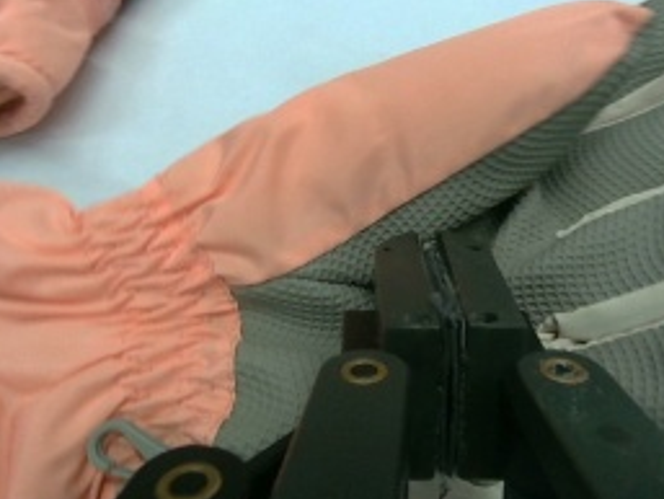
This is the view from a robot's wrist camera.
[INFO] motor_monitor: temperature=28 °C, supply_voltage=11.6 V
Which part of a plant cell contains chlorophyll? The chloroplast
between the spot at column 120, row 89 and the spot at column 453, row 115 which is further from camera The spot at column 120, row 89.
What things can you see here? A pink and grey glove with a small grey loop, part of another pink item, a pale surface and a black gripper.
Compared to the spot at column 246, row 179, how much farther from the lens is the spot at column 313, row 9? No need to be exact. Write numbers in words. Seventy-four millimetres.
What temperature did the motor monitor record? 28 °C
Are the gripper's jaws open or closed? Closed, or very nearly so
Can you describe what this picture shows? A dark gripper is held over a pink and grey glove lying on a pale surface, with part of another pink item in the top left corner.
